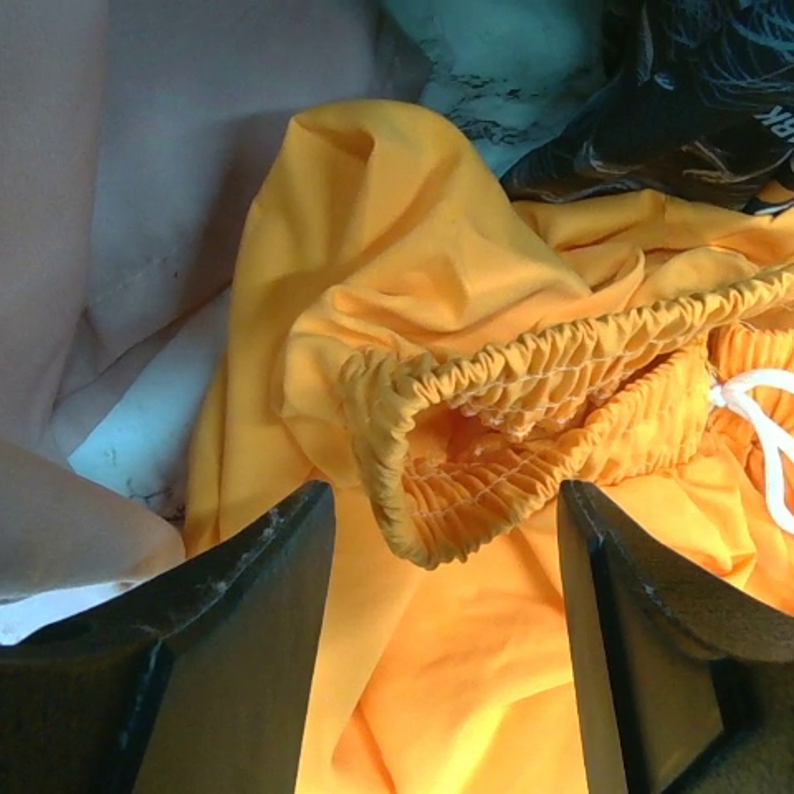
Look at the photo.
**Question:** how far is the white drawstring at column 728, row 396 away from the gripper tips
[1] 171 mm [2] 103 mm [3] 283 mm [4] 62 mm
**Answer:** 2

